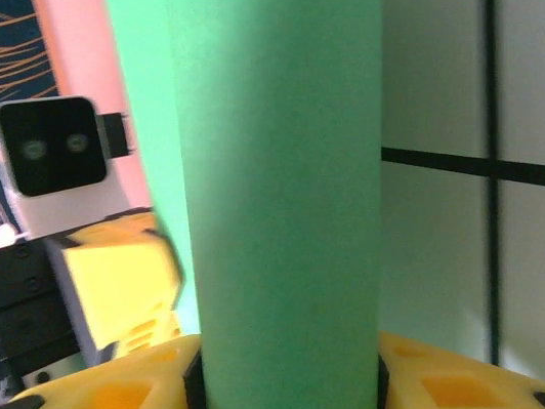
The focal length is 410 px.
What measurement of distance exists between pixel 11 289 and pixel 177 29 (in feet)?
0.51

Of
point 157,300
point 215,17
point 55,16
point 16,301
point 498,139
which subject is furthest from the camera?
point 55,16

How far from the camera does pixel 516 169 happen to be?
78 millimetres

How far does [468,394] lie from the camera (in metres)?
0.07

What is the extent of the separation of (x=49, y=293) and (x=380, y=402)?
0.15 meters

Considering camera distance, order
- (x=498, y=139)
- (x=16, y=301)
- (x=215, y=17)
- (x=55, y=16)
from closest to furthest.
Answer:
(x=215, y=17), (x=498, y=139), (x=16, y=301), (x=55, y=16)

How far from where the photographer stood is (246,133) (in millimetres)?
61

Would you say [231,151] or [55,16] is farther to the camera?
[55,16]

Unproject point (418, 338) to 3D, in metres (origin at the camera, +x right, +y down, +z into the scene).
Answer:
(0.045, 0.041, 0.123)

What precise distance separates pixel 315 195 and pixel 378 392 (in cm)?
4.3

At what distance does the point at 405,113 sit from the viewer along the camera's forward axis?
0.336 ft

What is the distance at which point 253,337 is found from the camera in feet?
0.22

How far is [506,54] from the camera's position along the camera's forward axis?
0.243ft

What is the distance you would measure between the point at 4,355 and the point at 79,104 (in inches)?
4.45

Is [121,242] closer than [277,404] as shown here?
No

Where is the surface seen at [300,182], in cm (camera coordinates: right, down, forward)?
(0.4, -0.3, 6.2)

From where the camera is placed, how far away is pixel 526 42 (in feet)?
0.23

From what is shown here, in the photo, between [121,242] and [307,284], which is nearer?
[307,284]

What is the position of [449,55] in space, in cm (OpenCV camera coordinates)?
(3.8, -3.2, 8.6)

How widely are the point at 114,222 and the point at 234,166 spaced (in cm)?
11.9

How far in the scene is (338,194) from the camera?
0.06 metres

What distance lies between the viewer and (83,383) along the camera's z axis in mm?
70

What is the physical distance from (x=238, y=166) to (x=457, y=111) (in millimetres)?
54
